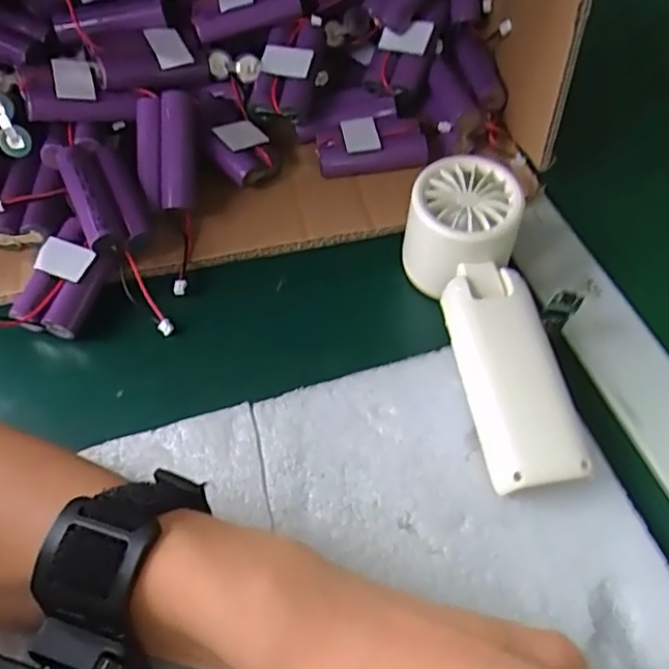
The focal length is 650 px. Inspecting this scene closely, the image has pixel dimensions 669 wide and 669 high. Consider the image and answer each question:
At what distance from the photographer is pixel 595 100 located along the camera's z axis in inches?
30.14

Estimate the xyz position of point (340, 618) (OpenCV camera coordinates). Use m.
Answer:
(0.002, 0.083, 0.188)

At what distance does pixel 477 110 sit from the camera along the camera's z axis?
1.266ft

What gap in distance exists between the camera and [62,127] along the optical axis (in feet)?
1.231

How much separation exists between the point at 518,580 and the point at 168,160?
295 mm

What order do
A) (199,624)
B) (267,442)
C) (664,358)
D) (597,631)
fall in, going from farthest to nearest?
1. (664,358)
2. (267,442)
3. (597,631)
4. (199,624)

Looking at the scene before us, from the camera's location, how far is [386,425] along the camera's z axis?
293 mm

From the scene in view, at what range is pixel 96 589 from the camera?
7.78 inches

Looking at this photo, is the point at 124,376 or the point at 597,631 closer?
the point at 597,631

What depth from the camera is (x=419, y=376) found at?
308 mm

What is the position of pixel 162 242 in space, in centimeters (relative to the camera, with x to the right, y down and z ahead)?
(-9.8, -5.2, 36.5)

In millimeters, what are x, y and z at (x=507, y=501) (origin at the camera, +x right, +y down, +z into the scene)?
(72, 70, 269)

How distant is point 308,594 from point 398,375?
0.137m

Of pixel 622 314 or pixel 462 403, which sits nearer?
pixel 462 403

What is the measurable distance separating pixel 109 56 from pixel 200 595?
30.8 cm

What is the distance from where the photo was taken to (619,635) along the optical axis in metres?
0.241

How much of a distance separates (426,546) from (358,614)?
7.8 centimetres

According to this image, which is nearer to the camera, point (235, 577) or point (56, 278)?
point (235, 577)

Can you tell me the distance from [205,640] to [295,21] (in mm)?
351

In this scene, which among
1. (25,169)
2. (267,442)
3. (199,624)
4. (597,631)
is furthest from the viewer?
(25,169)

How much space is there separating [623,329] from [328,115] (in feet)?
0.719

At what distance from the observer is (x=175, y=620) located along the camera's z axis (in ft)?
0.645

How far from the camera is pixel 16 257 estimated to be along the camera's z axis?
373 millimetres
